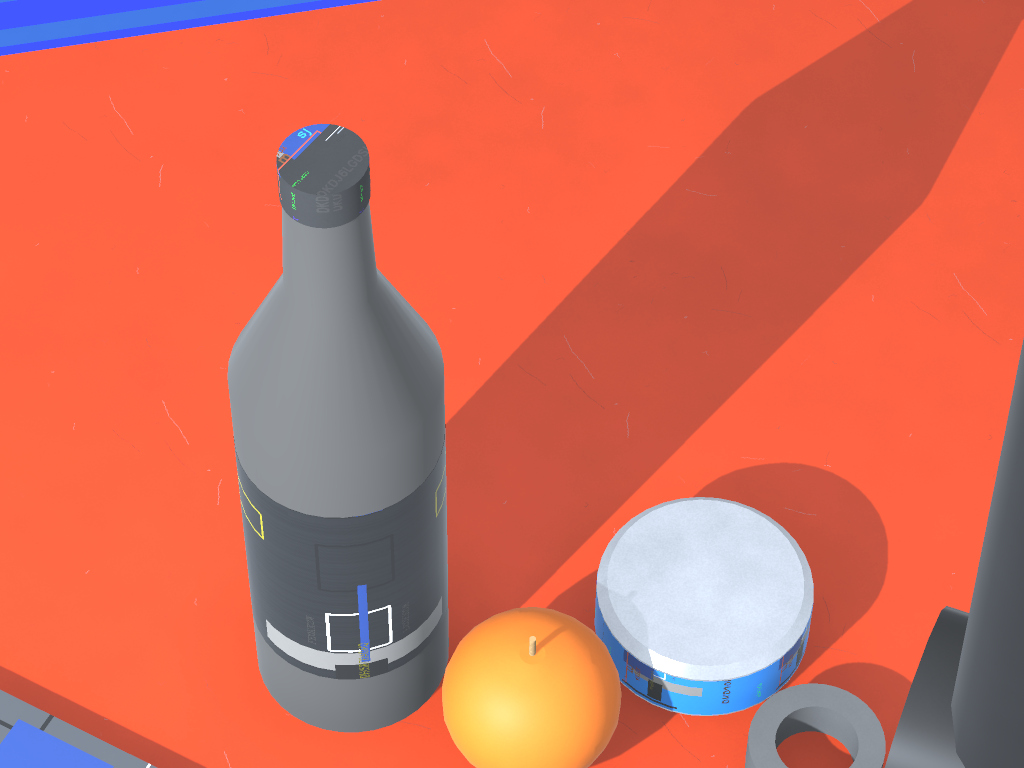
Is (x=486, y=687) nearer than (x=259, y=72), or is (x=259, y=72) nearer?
(x=486, y=687)

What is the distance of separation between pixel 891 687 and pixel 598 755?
0.416ft

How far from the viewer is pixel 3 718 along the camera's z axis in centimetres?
127.1

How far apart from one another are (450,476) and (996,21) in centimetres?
35.4

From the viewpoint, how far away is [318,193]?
105.2cm

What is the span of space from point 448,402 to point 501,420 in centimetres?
2.4

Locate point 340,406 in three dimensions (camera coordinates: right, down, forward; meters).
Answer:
(-0.058, 0.008, 1.120)

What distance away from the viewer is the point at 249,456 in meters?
1.156

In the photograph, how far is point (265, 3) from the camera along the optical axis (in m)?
2.671

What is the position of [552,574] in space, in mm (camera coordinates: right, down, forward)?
(16, 77, 1325)

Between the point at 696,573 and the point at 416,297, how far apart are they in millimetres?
201

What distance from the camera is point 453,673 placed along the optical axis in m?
1.241

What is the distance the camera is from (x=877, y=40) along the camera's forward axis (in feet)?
4.909

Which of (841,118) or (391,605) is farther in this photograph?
(841,118)

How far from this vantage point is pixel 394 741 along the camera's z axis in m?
1.278

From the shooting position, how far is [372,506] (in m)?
1.158

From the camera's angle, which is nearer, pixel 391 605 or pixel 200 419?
pixel 391 605
